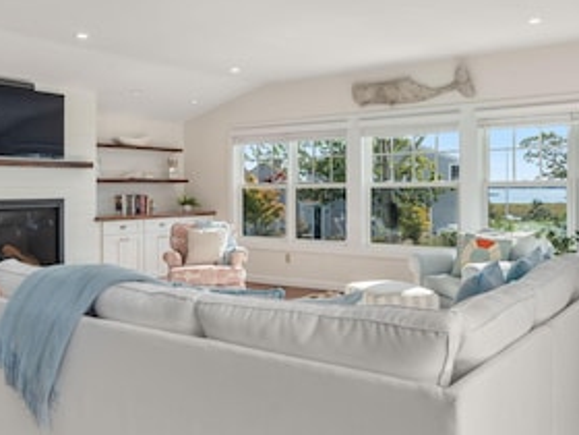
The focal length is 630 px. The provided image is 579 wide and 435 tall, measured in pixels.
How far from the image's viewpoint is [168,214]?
309 inches

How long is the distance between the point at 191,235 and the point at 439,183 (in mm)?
2603

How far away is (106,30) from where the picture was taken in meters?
5.06

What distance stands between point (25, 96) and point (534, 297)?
548 centimetres

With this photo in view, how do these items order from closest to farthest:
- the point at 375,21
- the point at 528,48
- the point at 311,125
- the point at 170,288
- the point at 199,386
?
1. the point at 199,386
2. the point at 170,288
3. the point at 375,21
4. the point at 528,48
5. the point at 311,125

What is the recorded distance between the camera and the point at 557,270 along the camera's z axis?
253cm

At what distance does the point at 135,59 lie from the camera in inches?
242

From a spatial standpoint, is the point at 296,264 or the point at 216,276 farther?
the point at 296,264

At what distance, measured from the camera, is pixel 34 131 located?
6213mm

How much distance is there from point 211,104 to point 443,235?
337 cm

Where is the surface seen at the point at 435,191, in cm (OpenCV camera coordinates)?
(152, -28, 662)

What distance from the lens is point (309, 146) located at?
24.7 feet

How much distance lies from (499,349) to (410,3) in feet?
10.4

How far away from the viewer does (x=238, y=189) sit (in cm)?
810

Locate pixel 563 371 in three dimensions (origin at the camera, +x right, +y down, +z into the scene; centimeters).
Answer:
(95, 53, 224)

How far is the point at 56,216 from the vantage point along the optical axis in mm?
6587

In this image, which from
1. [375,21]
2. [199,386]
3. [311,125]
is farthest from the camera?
[311,125]

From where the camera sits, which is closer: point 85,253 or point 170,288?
point 170,288

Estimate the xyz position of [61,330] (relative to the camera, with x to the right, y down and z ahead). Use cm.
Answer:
(-82, 40, 229)

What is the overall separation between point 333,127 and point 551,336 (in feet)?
17.5

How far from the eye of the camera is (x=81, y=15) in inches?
184

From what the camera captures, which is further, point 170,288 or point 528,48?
point 528,48

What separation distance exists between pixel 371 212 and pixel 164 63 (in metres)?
2.77
